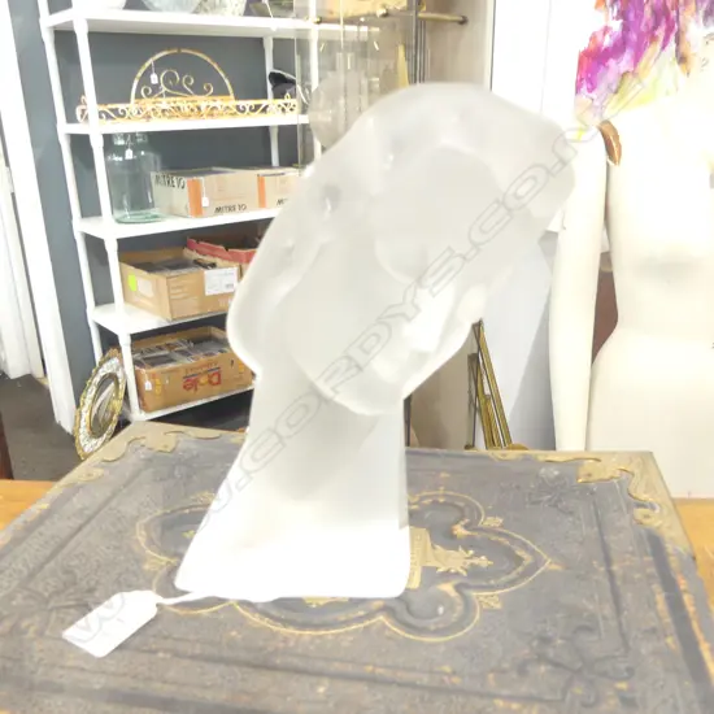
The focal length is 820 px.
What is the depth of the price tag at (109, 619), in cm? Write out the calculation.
Edge pixels: (79, 648), (154, 592)
Physical size ≈ 4.2 cm
Size in pixels = √((154 - 79)² + (648 - 592)²) = 94 px
Distance from the camera = focal length × physical size / size in pixels = 820 × 4.2 / 94 = 36.6 cm
